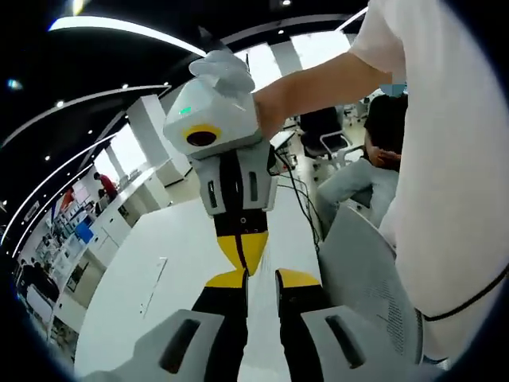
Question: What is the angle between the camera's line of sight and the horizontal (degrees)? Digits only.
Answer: 29

